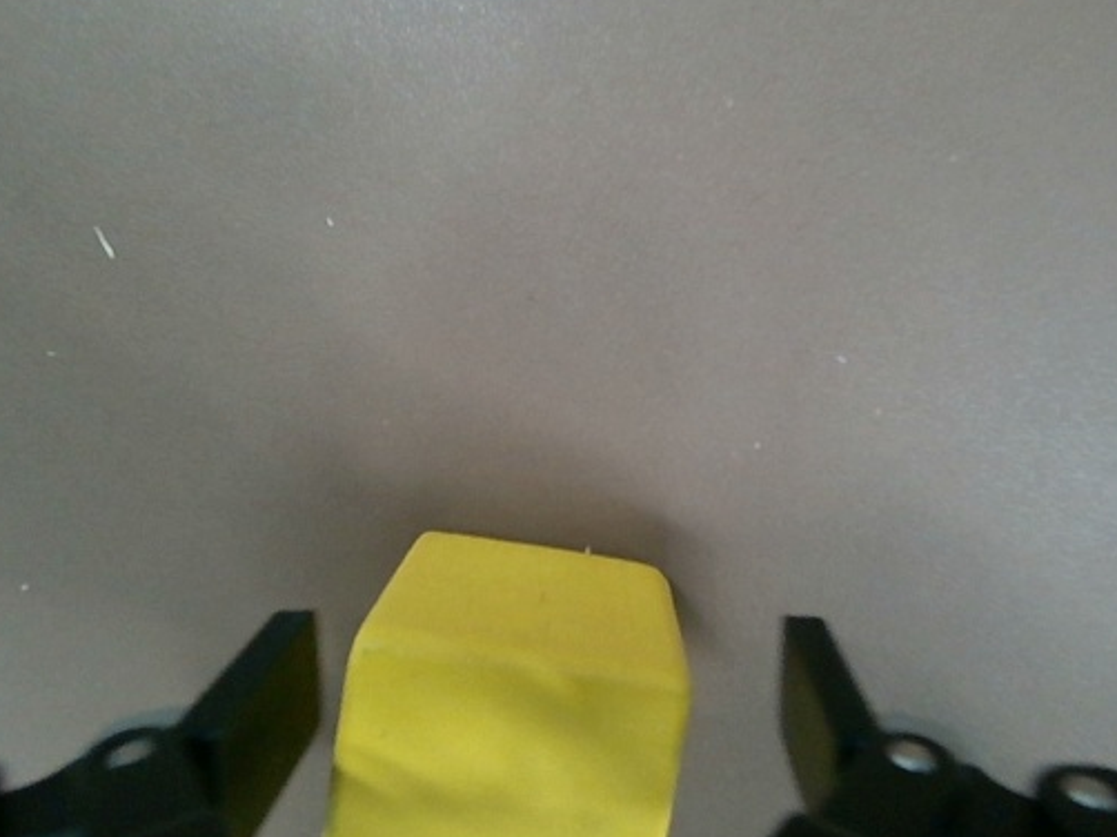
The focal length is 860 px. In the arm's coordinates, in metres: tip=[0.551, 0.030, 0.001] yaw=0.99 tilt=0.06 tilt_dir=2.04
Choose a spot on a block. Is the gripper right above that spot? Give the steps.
Block: at (508, 702)
Spot straight below the gripper: (558, 644)
Gap right in the image ≈ -0.006 m
Gap up in the image ≈ 0.011 m (as if seen from straight overhead; perspective puts the point's pixel below the landing spot)
Image right, in the arm's axes = (cos(yaw), sin(yaw)) = (cos(0.99), sin(0.99)) = (0.549, 0.836)
Image up, in the arm's axes = (-sin(yaw), cos(yaw)) = (-0.836, 0.549)
Move = gap right × image right + gap up × image up = -0.006 × (0.549, 0.836) + 0.011 × (-0.836, 0.549) = (-0.012, 0.001) m
Goal = tip + move = (0.551, 0.030) + (-0.012, 0.001) = (0.539, 0.031) m
Distance to move = √((-0.012)² + 0.001²) = 0.012 m
Lined up (within 0.02 m)? 0.012 < 0.02, so yes
